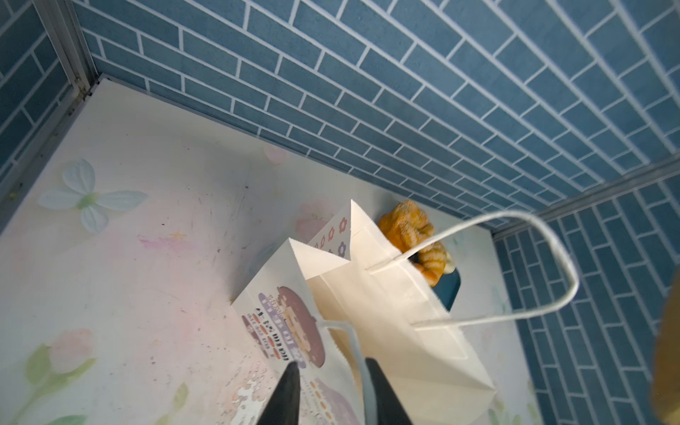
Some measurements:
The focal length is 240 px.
### What's the z-distance of pixel (551, 295) from the camera? A rough figure will do.
approximately 74 cm

### What distance separates pixel (88, 350) from the camera? A rough figure will do.
approximately 30 cm

### Assess if pixel (516, 122) is at a larger distance from the camera than pixel (396, 25). Answer yes or no.
yes

### Pixel (54, 85): more than 20 cm from the lens or not? Answer yes or no.
yes

